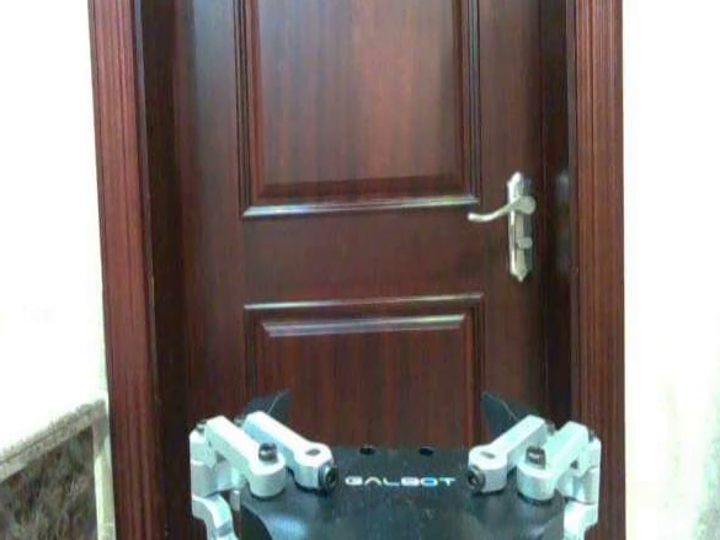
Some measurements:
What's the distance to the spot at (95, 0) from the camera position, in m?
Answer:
Maybe 0.629 metres.
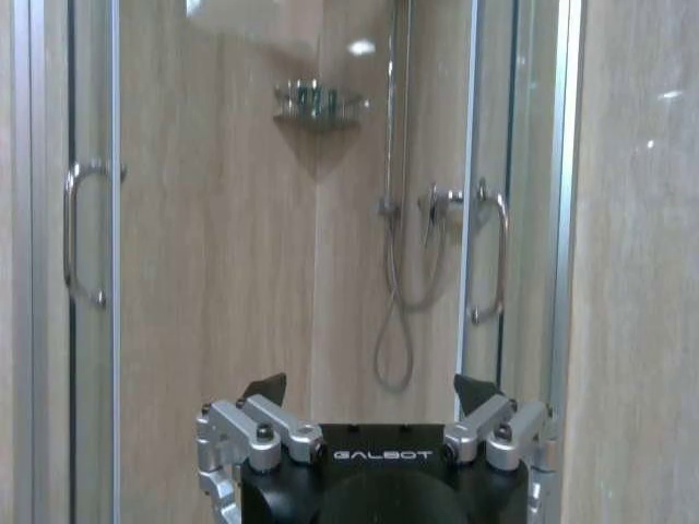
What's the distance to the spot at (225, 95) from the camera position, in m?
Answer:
Maybe 1.097 metres.
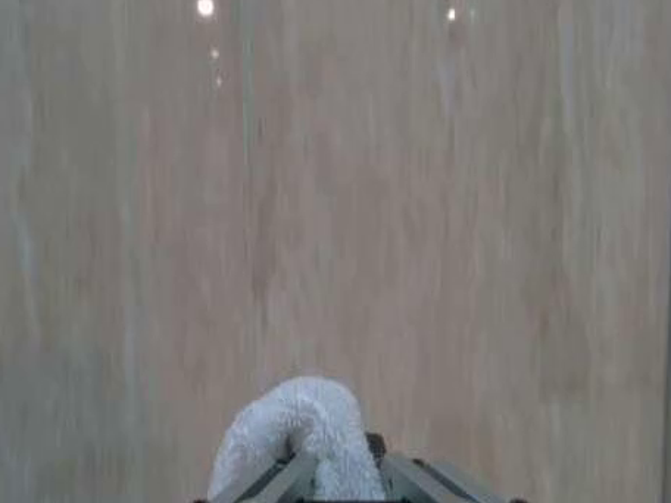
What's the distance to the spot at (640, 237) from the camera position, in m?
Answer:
Maybe 0.264 metres.
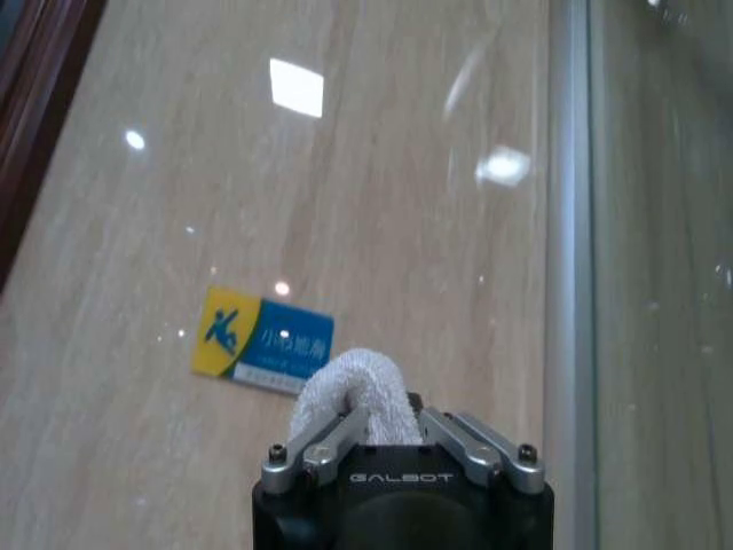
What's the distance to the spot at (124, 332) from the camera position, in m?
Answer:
Maybe 0.319 metres.
